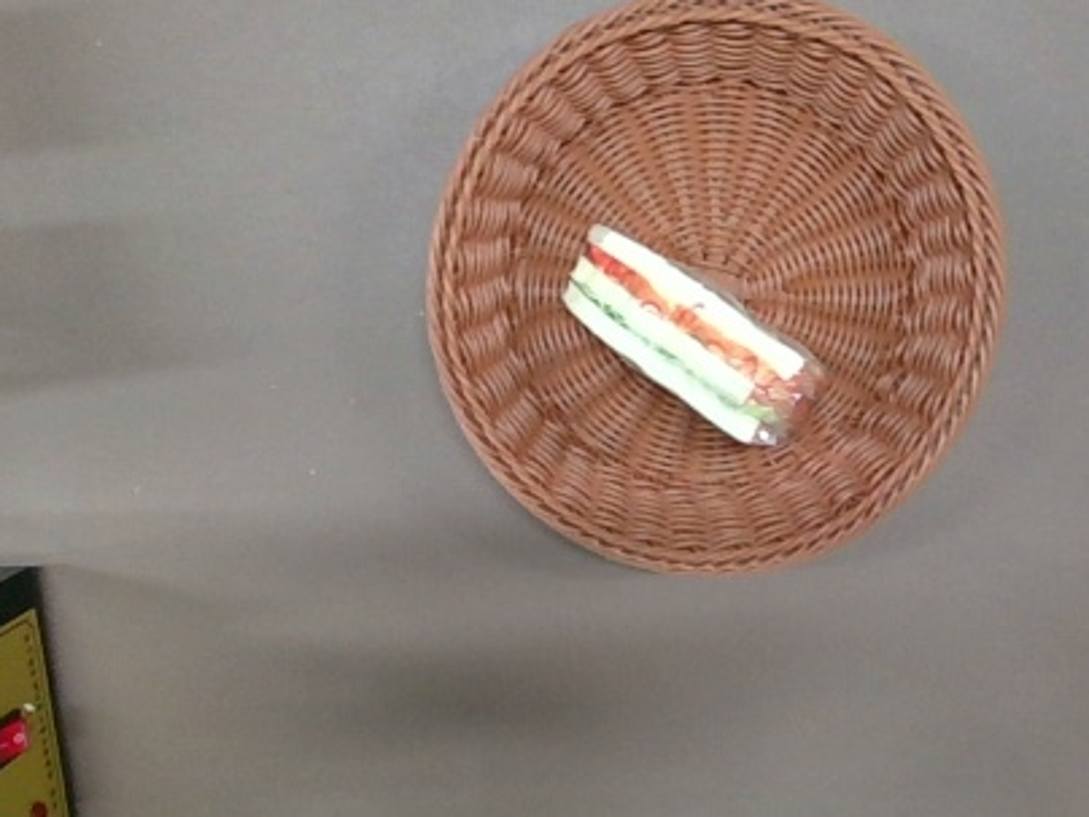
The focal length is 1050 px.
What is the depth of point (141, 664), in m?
0.632
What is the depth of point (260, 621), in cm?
62.6
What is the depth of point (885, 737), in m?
0.642
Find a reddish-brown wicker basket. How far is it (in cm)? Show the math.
Pixel: (553, 144)
Edges: (427, 280), (1004, 280)
Apparent span = 1004 - 427 = 577 px
True span ≈ 29.0 cm
Depth = focal length × true span / apparent span = 1050 × 29.0 / 577 = 52.8 cm
